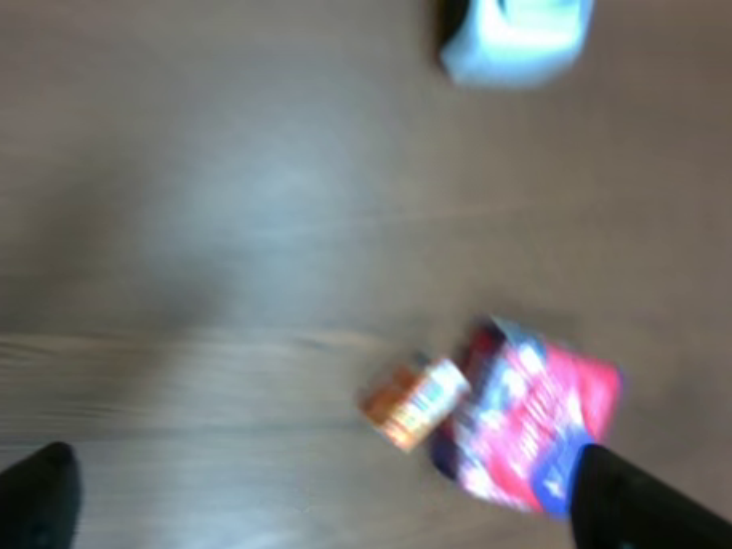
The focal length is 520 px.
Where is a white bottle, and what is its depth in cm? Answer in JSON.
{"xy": [516, 42], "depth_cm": 36.6}
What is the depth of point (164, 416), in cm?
38.8
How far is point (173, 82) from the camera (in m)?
0.37
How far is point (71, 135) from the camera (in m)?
0.35
